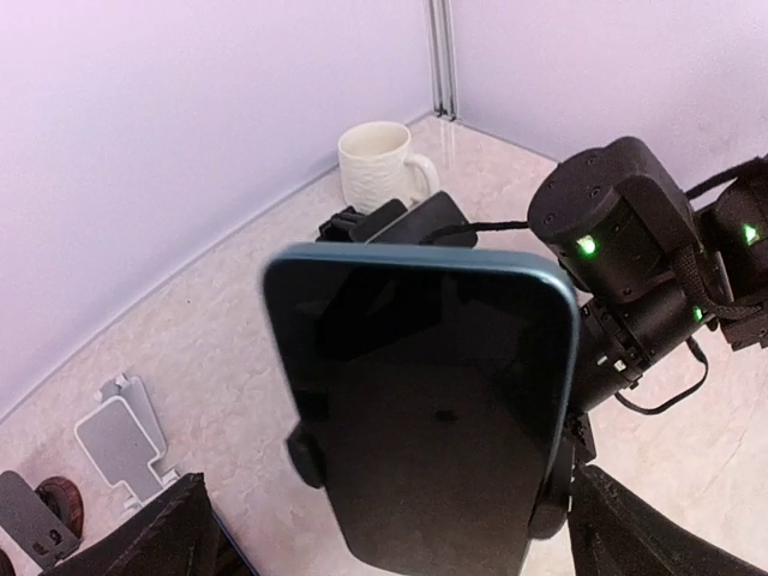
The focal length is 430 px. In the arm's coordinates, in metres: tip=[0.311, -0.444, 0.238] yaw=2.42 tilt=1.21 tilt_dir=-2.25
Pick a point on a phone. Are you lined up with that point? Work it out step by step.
Phone: pixel (432, 397)
Spot straight below the gripper: (404, 526)
Offset right in the picture ≈ 0.012 m
Offset up in the picture ≈ 0.018 m
Picture right, in the arm's axes = (cos(yaw), sin(yaw)) = (cos(2.42), sin(2.42)) = (-0.751, 0.661)
Picture up, in the arm's axes = (-sin(yaw), cos(yaw)) = (-0.661, -0.751)
Move = offset right × picture right + offset up × picture up = 0.012 × (-0.751, 0.661) + 0.018 × (-0.661, -0.751) = (-0.021, -0.006) m
Goal = tip + move = (0.311, -0.444) + (-0.021, -0.006) = (0.290, -0.450) m
Length of the move = √((-0.021)² + (-0.006)²) = 0.022 m
Lined up (within 0.02 m)? 0.022 ≥ 0.02, so no
